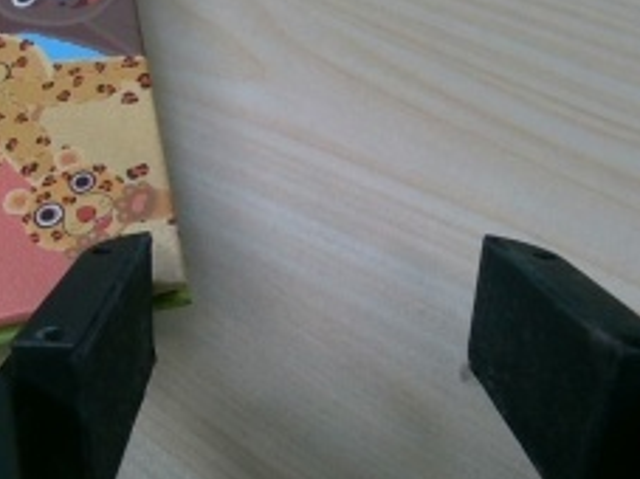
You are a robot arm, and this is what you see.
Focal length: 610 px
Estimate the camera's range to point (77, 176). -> The depth is 0.110 m.
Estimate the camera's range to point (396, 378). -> The depth is 0.125 m.
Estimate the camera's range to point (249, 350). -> The depth is 0.126 m.
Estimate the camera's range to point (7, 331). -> The depth is 0.096 m.
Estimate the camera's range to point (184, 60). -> The depth is 0.168 m.
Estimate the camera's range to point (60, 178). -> The depth is 0.109 m.
